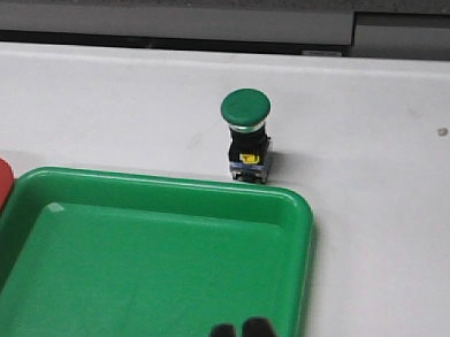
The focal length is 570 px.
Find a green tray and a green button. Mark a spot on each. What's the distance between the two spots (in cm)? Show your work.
Green tray: pixel (103, 282), depth ≈ 43.7 cm
Green button: pixel (245, 108), depth ≈ 42.7 cm
Difference in the image plane ≈ 17.2 cm
Depth difference = 43.7 - 42.7 = 1.0 cm
Distance = √(difference in the image plane² + depth difference²) = √(17.2² + 1.0²) = 17.2 cm
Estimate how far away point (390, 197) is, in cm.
46.1
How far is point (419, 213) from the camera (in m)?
0.450
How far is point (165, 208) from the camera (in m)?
0.468
